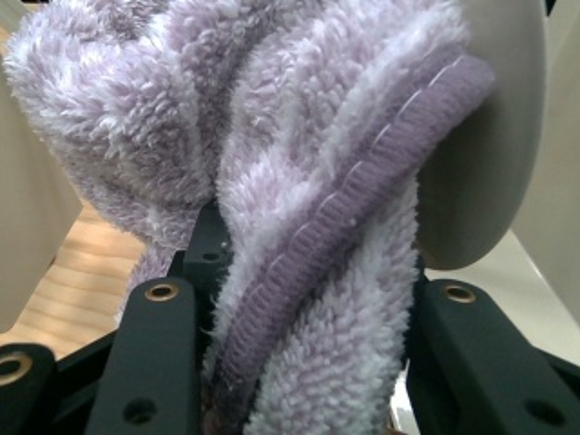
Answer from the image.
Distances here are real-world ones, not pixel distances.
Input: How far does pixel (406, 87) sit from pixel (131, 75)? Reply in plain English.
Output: The vector from pixel (131, 75) to pixel (406, 87) has a length of 5.3 cm.
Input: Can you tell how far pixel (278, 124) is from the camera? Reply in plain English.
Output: The image puts pixel (278, 124) at a depth of 7.3 cm.
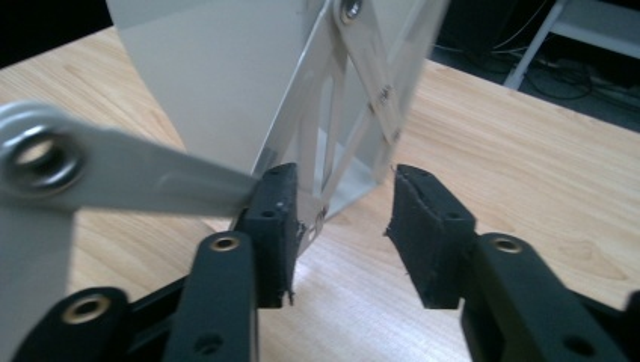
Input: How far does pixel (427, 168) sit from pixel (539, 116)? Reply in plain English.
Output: The vector from pixel (539, 116) to pixel (427, 168) has a length of 14.4 cm.
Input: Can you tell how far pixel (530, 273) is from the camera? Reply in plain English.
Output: The image puts pixel (530, 273) at a depth of 6.1 cm.
